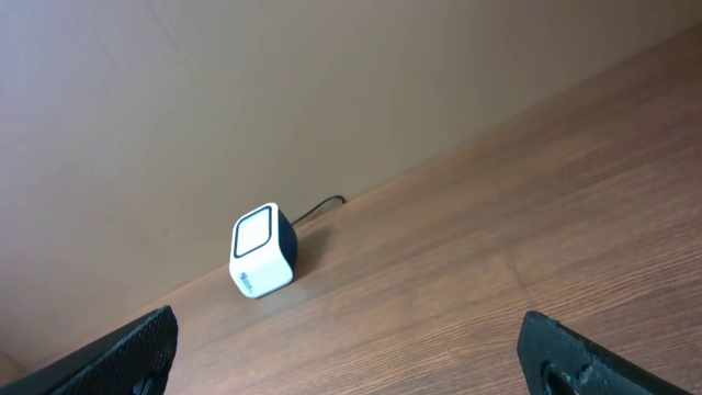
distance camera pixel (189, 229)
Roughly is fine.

Pixel (189, 229) sits about 0.68 metres away.

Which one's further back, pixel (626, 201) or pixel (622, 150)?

Pixel (622, 150), by depth.

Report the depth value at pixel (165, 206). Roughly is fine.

It's 0.66 metres away.

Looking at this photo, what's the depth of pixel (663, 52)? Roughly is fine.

0.49 metres or so.

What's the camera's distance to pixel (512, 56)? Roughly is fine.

Somewhere near 0.53 metres.

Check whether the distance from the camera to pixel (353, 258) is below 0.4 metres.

no

